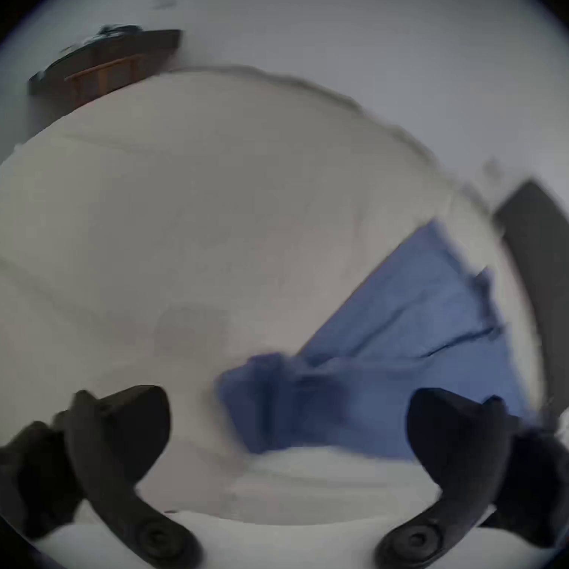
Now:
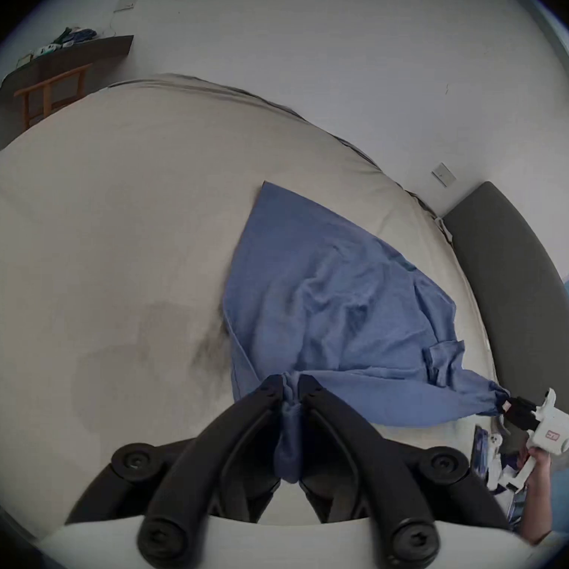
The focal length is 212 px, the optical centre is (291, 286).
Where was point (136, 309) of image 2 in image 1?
[275, 230]
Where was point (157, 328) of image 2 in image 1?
[301, 249]
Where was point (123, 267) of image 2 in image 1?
[255, 194]
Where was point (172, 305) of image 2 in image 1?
[312, 232]
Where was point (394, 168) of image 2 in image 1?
[449, 163]
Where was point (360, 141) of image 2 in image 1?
[417, 135]
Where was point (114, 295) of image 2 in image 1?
[249, 215]
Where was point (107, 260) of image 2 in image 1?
[235, 187]
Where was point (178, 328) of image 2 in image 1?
[322, 253]
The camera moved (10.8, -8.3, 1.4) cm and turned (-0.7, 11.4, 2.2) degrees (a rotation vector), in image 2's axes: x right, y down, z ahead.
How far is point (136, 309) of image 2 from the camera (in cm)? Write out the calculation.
Match in image 1: (275, 230)
Lens distortion: too large to triangulate
Estimated depth: about 18.9 cm
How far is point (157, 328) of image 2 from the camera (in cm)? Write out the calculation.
Match in image 1: (301, 249)
Lens distortion: too large to triangulate
Estimated depth: about 19.3 cm
